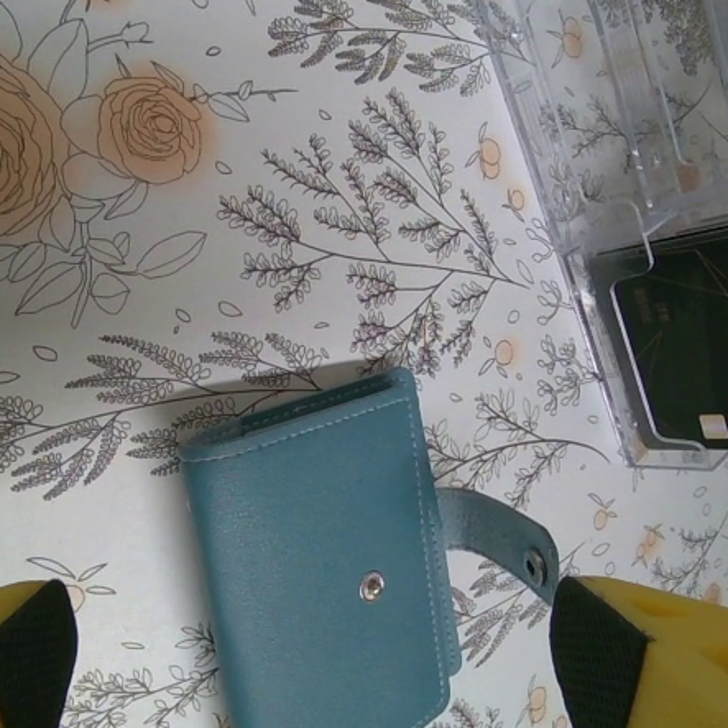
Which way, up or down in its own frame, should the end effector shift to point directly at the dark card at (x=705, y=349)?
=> Down.
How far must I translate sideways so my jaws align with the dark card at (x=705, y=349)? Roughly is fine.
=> Right by 15 cm.
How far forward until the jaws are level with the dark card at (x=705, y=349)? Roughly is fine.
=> 15 cm.
